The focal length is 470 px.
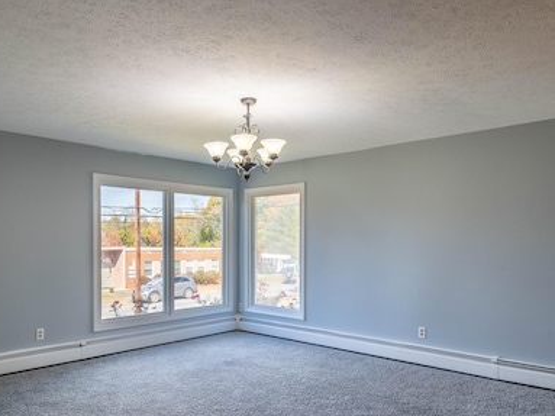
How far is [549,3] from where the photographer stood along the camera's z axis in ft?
7.83

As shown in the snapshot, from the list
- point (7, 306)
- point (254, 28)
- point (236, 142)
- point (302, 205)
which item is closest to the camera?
point (254, 28)

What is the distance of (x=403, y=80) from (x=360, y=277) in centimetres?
290

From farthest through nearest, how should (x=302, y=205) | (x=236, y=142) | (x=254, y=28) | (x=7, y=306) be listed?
1. (x=302, y=205)
2. (x=7, y=306)
3. (x=236, y=142)
4. (x=254, y=28)

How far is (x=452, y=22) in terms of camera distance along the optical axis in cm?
255

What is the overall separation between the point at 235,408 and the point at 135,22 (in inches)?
114

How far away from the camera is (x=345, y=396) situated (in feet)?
13.2

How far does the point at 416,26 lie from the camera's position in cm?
258

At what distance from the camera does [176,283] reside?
6216mm

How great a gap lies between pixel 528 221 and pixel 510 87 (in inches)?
61.7

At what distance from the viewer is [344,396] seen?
13.2ft

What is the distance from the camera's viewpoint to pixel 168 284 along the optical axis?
6130 millimetres

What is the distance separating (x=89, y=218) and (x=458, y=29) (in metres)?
4.30

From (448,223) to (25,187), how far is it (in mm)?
4508

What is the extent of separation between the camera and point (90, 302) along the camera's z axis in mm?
5271

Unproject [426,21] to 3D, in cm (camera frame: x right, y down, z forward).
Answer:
(77, -96, 252)

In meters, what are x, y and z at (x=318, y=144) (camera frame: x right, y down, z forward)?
(0.46, -0.72, 5.45)

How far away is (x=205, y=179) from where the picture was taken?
6.63m

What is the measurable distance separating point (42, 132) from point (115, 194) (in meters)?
1.15

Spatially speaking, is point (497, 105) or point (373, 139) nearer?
point (497, 105)

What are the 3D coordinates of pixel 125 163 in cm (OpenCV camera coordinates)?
(-189, -55, 573)

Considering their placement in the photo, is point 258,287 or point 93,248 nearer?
point 93,248
